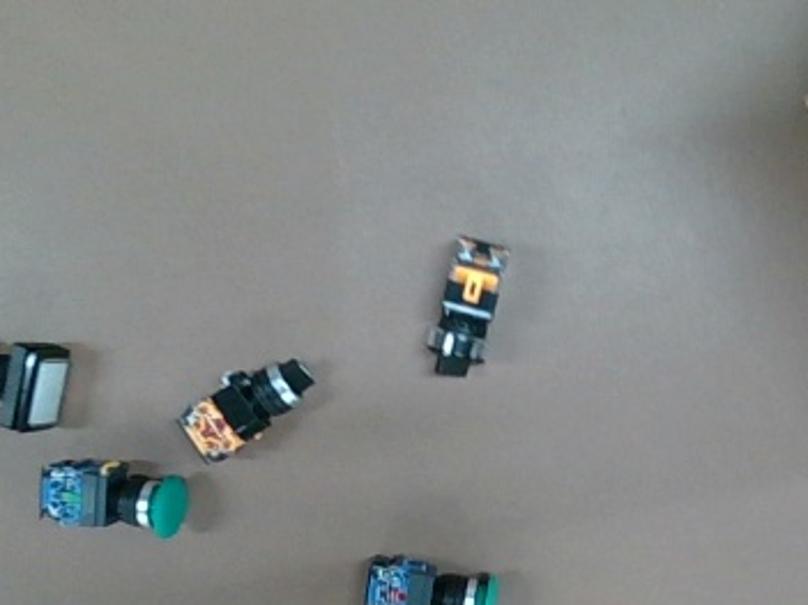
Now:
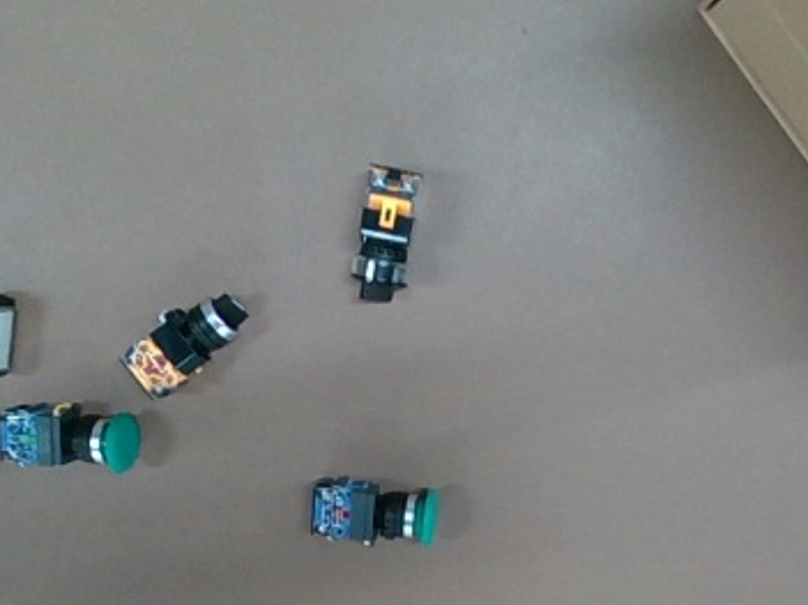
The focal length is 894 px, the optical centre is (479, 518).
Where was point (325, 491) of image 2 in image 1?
[382, 570]
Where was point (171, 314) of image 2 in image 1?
[235, 376]
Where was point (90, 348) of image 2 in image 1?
[146, 406]
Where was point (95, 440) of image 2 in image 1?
[143, 502]
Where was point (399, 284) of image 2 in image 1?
[476, 359]
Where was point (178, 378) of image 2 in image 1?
[236, 443]
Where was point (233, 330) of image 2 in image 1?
[298, 396]
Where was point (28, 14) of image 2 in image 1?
[115, 64]
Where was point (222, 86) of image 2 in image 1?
[308, 147]
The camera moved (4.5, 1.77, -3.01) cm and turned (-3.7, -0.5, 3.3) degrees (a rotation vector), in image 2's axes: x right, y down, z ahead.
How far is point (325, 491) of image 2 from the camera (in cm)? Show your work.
Match in image 1: (382, 570)
Lens distortion: small
With the camera's turn undone = (382, 570) rotated by (3.7, 0.5, -3.3) degrees = (392, 517)
Shift in x = 392 - 325 = 67 px
Pixels from centre = 392 - 479 = -87 px
Depth = (focal length × move right - pixels from centre × move ahead) / shift = (894 × 4.5 - (-87) × (-3.01)) / 67 = (4023 - 261.87) / 67 = 3761.13 / 67 = 56.1 cm
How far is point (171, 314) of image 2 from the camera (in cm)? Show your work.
Match in image 1: (235, 376)
Lens distortion: small
With the camera's turn undone = (235, 376) rotated by (3.7, 0.5, -3.3) degrees = (231, 331)
Shift in x = 231 - 171 = 60 px
Pixels from centre = 231 - 479 = -248 px
Depth = (focal length × move right - pixels from centre × move ahead) / shift = (894 × 4.5 - (-248) × (-3.01)) / 60 = (4023 - 746.48) / 60 = 3276.52 / 60 = 54.6 cm
